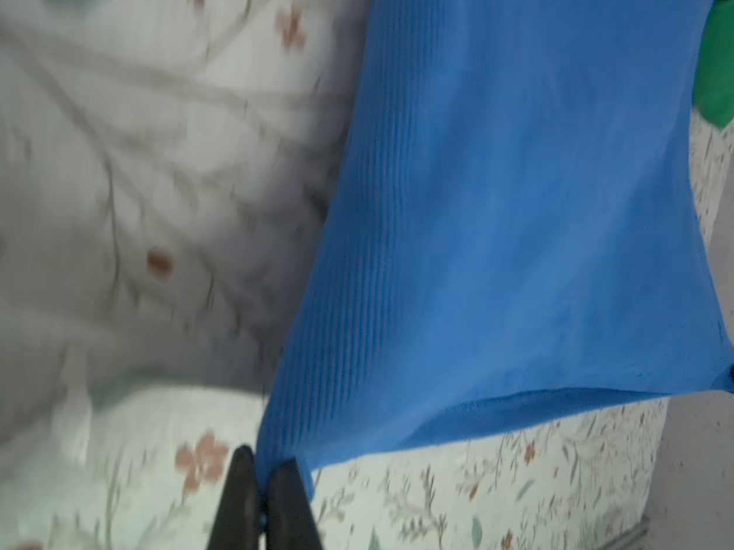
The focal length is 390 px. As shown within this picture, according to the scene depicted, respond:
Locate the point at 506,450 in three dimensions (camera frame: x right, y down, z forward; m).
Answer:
(0.086, 0.107, 0.298)

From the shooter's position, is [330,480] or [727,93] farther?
[727,93]

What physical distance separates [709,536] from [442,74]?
2.679 ft

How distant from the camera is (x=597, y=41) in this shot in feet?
0.655

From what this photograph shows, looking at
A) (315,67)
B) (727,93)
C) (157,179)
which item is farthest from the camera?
(727,93)

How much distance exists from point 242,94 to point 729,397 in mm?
836

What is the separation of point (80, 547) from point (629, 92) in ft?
0.935

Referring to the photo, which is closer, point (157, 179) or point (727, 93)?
point (157, 179)

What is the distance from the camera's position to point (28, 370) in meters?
0.079

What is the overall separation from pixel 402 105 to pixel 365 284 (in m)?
0.056

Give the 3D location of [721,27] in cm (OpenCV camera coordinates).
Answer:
(26.3, -18.1, 37.0)

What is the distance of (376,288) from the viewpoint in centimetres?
12.4

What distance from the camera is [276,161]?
0.121 metres

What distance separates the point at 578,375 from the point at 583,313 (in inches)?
1.72

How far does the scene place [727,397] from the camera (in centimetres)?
72.1

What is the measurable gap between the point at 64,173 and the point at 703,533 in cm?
89.2

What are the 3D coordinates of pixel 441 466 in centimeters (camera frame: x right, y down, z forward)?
(3.6, 9.6, 23.7)

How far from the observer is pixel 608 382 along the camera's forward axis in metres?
0.313

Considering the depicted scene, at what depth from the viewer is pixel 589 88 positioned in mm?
199

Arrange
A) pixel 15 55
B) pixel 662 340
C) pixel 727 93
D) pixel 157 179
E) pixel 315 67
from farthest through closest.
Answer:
1. pixel 727 93
2. pixel 662 340
3. pixel 315 67
4. pixel 157 179
5. pixel 15 55

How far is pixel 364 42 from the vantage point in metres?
0.137

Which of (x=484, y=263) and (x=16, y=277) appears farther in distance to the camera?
(x=484, y=263)

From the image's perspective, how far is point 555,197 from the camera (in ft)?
0.627
